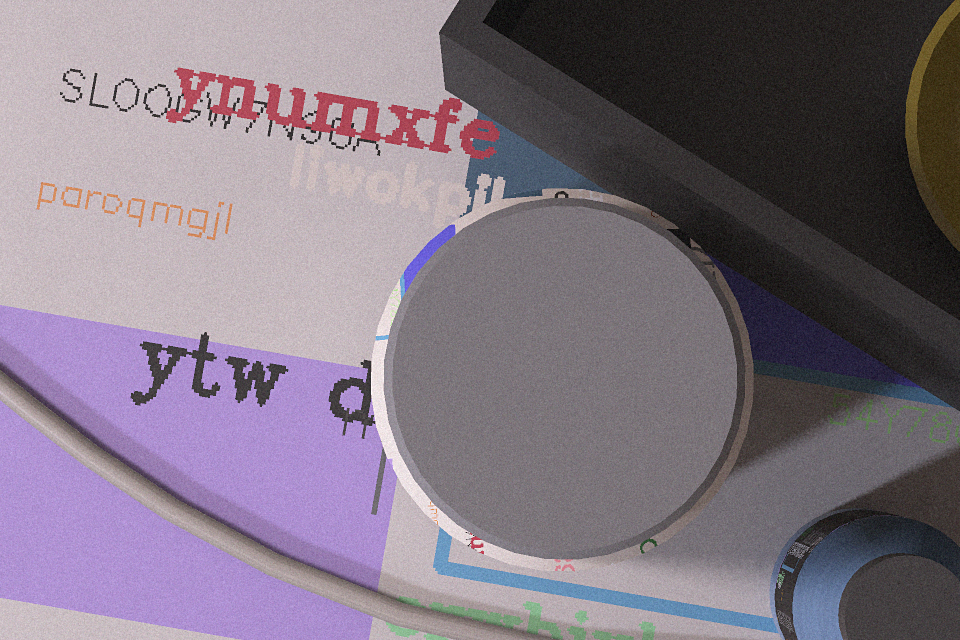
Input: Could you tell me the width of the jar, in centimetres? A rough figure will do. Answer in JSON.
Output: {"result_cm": 9}
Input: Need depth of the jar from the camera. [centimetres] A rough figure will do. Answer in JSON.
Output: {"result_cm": 66}
